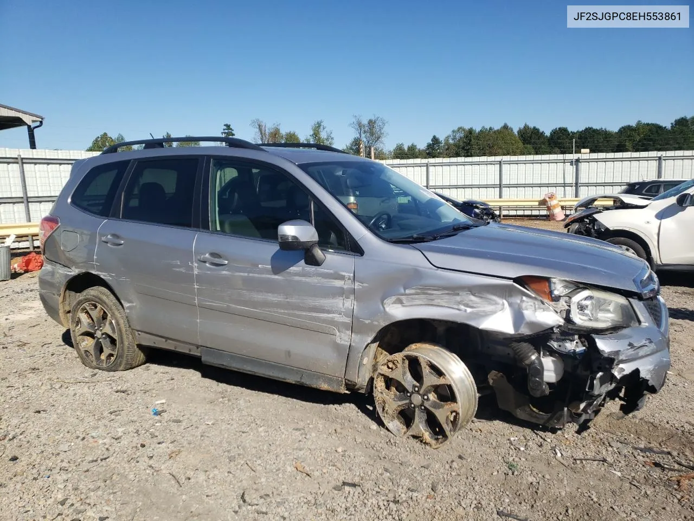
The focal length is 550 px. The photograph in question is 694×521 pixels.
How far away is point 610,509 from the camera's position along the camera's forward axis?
2859mm

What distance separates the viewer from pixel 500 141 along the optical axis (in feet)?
188

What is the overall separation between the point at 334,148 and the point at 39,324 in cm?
441

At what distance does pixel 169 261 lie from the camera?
4.25 metres

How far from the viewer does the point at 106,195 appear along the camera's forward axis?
486cm

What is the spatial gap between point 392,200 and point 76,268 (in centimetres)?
284

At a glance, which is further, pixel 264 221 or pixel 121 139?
pixel 121 139

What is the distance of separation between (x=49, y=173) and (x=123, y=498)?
14.5 m

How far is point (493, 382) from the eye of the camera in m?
3.47

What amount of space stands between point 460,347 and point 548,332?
0.69 metres

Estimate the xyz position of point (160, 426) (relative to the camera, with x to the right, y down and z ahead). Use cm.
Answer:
(-131, 116, 389)

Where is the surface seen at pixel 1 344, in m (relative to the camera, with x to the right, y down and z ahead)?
(-3.71, 0.90, 5.95)

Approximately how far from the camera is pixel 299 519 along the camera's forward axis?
2.82 m

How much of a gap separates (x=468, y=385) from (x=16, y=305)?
7106mm

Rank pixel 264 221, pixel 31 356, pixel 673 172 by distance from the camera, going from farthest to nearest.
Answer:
pixel 673 172
pixel 31 356
pixel 264 221

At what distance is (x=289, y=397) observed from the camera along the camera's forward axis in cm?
431

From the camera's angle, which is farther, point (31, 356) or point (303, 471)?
point (31, 356)

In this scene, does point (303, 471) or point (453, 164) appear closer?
point (303, 471)

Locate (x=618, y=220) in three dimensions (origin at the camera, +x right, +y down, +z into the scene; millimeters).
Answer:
(4128, -606, 8414)

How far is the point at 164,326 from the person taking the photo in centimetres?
440

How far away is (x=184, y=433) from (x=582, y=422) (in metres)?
2.60

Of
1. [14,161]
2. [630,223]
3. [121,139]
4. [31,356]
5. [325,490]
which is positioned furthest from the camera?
[121,139]

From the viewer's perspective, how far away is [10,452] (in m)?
3.56
